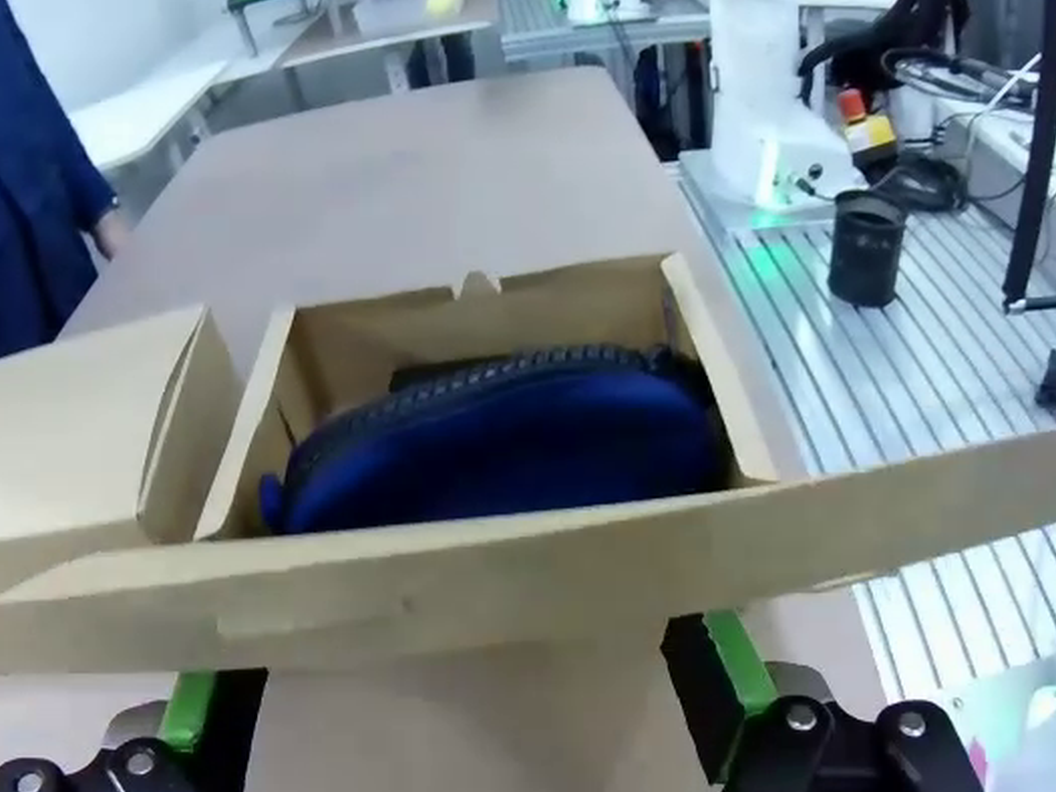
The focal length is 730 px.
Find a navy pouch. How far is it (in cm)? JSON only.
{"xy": [523, 455], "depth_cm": 31.7}
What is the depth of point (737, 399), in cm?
30.0
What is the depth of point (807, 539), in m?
0.09
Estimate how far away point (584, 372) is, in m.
0.31
